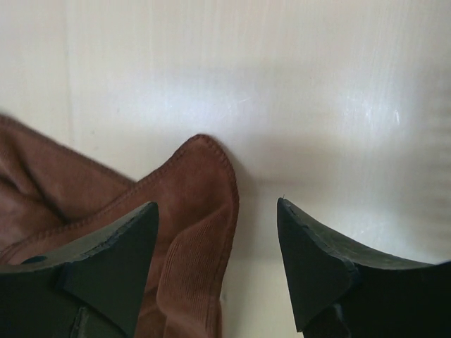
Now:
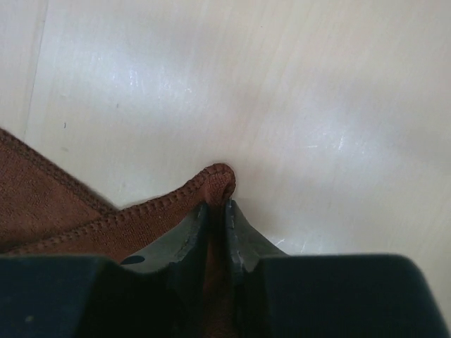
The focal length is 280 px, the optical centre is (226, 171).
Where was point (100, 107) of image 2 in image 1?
[110, 113]
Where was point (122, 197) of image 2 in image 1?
[136, 172]
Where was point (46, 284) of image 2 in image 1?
on the gripper
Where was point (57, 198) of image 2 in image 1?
[96, 179]
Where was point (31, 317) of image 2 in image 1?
on the gripper
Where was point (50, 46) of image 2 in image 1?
[75, 84]
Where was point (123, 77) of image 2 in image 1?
[118, 89]
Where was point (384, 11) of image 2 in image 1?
out of view
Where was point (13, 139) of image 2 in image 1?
[67, 148]
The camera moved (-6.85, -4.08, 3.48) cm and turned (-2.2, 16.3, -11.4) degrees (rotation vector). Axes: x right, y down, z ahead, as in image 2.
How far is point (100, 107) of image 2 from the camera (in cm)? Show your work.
Match in image 1: (110, 113)
Lens distortion: small
Corrected for the turn = (110, 113) rotated by (2.2, -16.3, 11.4) degrees = (18, 55)
Disparity in x = 18 − 100 = -82 px
Pixels from centre = 18 − 226 = -208 px
Depth = (focal length × move right − pixels from centre × move ahead) ÷ disparity = (280 × (-6.85) − (-208) × 3.48) ÷ (-82) = (-1918 − (-723.84)) ÷ (-82) = -1194.16 ÷ (-82) = 14.6 cm
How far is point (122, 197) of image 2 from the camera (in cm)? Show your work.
Match in image 1: (136, 172)
Lens distortion: small
Corrected for the turn = (136, 172) rotated by (2.2, -16.3, 11.4) degrees = (40, 131)
Disparity in x = 40 − 122 = -82 px
Pixels from centre = 40 − 226 = -186 px
Depth = (focal length × move right − pixels from centre × move ahead) ÷ disparity = (280 × (-6.85) − (-186) × 3.48) ÷ (-82) = (-1918 − (-647.28)) ÷ (-82) = -1270.72 ÷ (-82) = 15.5 cm
